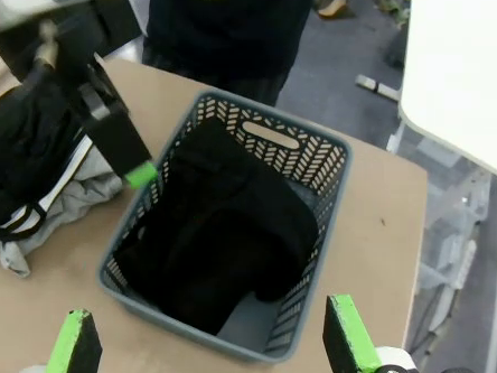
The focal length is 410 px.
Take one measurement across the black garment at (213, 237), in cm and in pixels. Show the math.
Real size: about 20.5 cm
Endpoints: (162, 192), (280, 297)
Size in pixels = sqrt((280 - 162)^2 + (297 - 192)^2) = 158 px
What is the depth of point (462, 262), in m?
1.579
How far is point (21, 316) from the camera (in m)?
0.487
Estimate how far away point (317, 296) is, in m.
0.553
